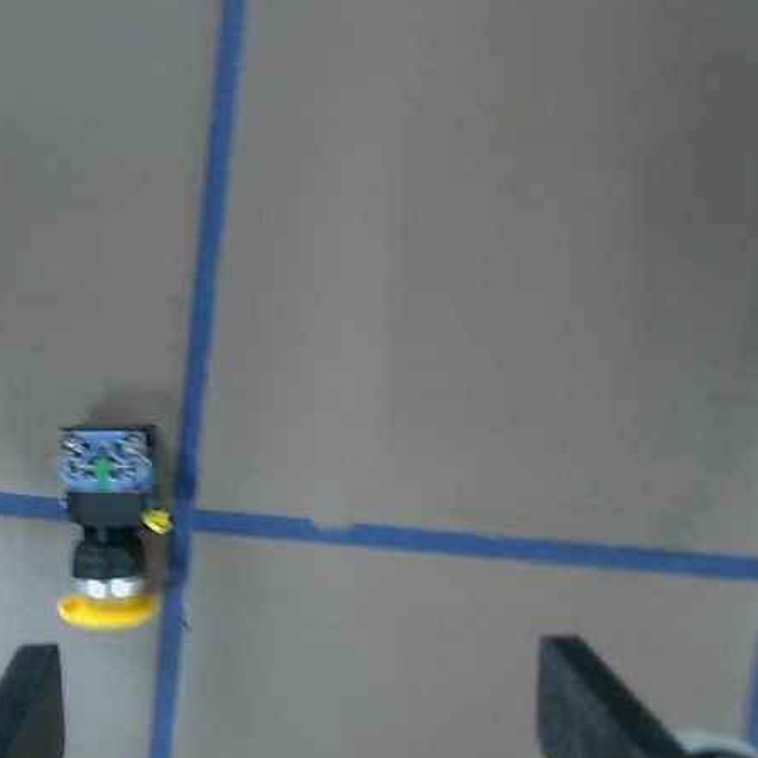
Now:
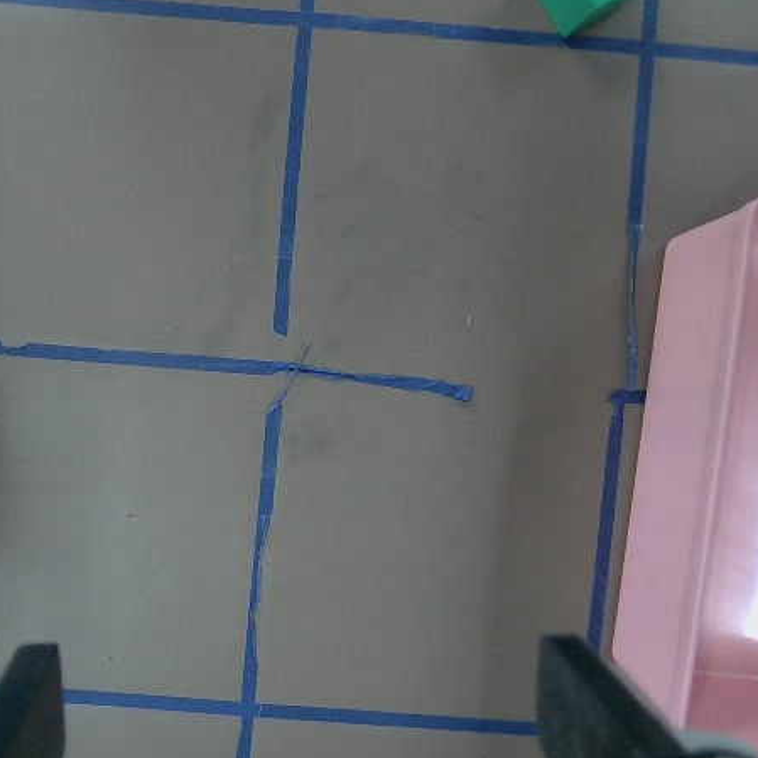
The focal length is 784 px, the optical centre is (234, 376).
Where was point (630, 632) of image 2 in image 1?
out of view
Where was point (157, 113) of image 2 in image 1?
[588, 139]
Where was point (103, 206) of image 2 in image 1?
[490, 298]
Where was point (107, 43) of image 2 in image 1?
[503, 18]
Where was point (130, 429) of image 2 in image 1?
[526, 666]
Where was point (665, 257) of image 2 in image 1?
out of view
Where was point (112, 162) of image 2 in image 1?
[507, 223]
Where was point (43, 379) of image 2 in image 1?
[381, 582]
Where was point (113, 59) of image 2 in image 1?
[514, 47]
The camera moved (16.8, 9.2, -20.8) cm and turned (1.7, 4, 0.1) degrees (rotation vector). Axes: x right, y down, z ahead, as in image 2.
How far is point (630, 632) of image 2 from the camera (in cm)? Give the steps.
In image 1: out of view, so can't triangulate
Depth by eye ≈ 51.3 cm
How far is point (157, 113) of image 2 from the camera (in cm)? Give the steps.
In image 1: (588, 139)
Lens distortion: small
With the camera's turn undone = (588, 139) rotated by (-1.7, -4, -0.1) degrees = (521, 170)
Shift in x = 521 - 157 = 364 px
Pixels from centre = 521 - 234 = 287 px
Depth = (focal length · move right - pixels from centre · move ahead) / shift = (784 · 16.8 - 287 · (-20.8)) / 364 = (13171.2 - (-5969.6)) / 364 = 19140.8 / 364 = 52.6 cm
